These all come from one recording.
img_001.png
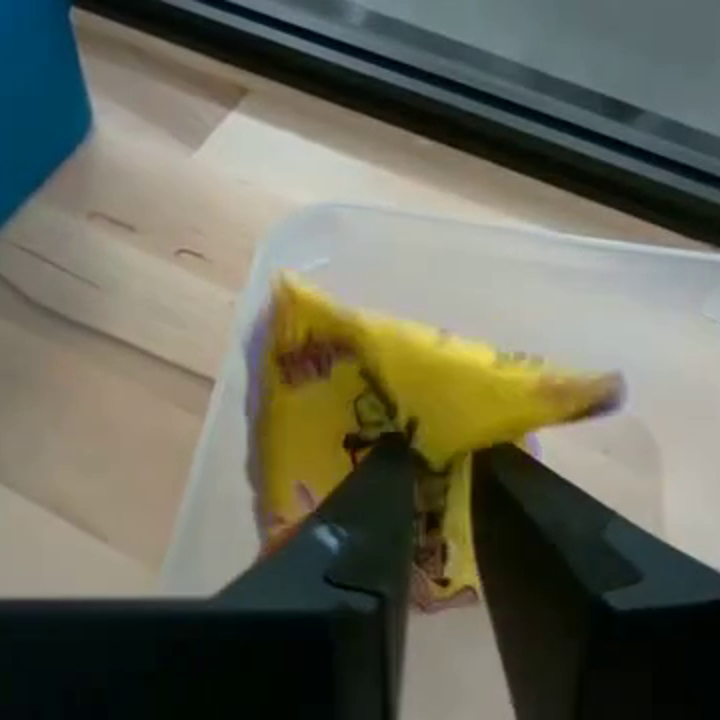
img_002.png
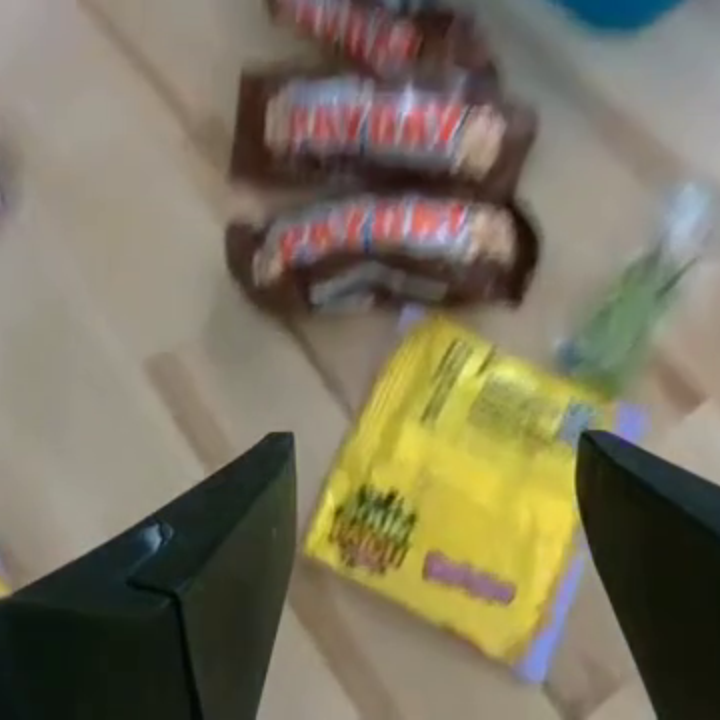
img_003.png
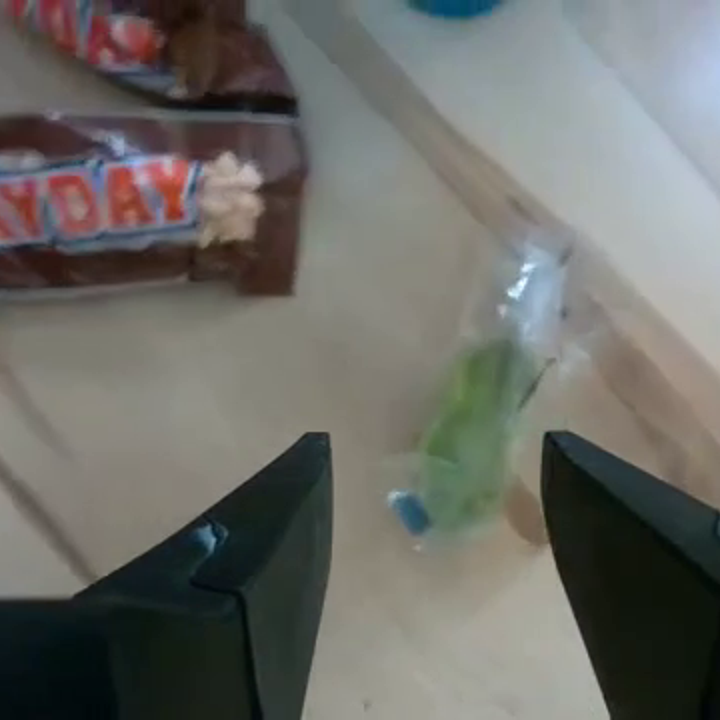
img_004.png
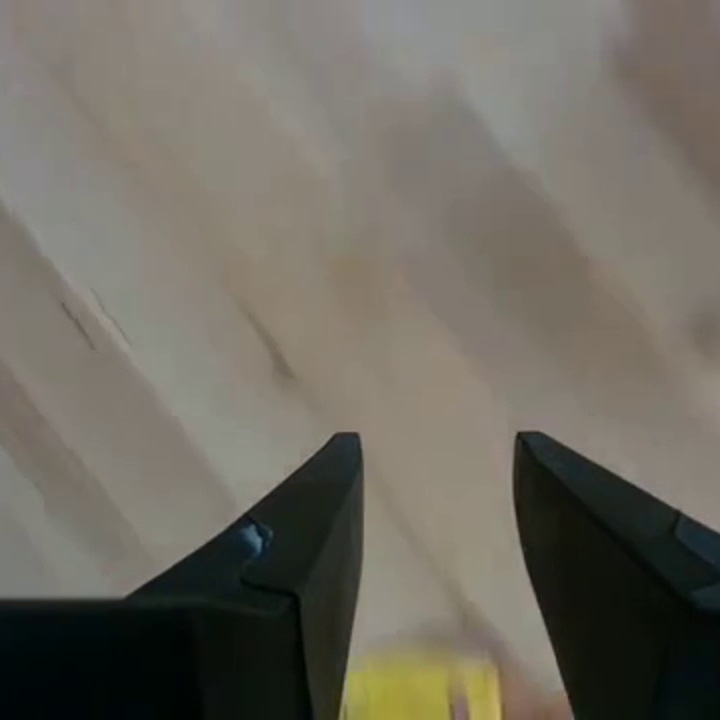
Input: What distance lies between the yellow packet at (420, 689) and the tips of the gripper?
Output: 12.8 centimeters
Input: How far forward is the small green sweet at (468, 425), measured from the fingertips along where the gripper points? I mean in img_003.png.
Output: 4.0 centimeters
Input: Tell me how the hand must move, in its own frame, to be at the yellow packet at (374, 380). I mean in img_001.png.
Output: 1.4 centimeters left; 1.6 centimeters up; 0.2 centimeters back
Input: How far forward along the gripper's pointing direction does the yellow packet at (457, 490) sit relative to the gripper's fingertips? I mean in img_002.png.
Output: 6.0 centimeters
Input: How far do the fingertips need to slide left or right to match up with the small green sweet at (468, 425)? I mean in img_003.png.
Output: 0.6 centimeters right
